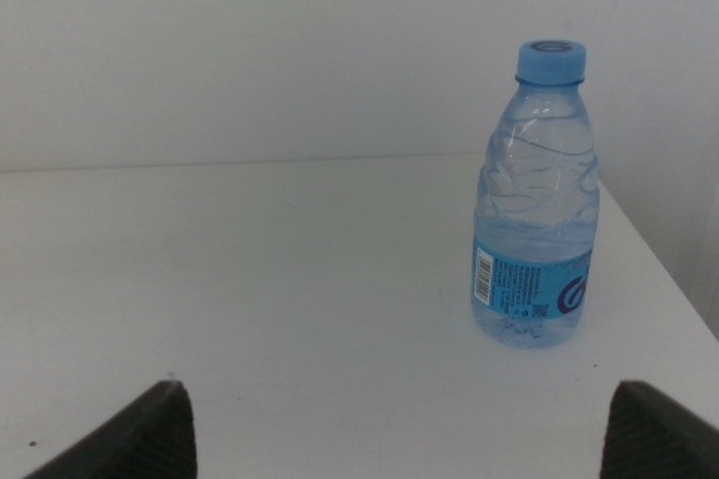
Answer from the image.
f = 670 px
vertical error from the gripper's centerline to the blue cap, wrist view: Up by 1.8 inches.
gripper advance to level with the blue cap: 8.8 inches.
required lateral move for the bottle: Right.
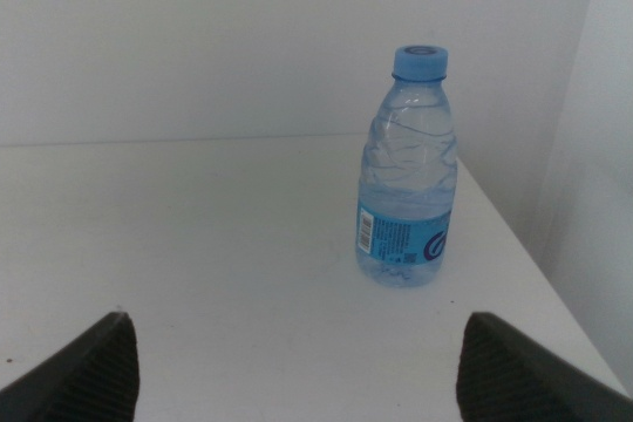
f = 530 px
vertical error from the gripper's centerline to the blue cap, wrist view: Up by 1.9 inches.
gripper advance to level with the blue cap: 8.8 inches.
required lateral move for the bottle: Right.
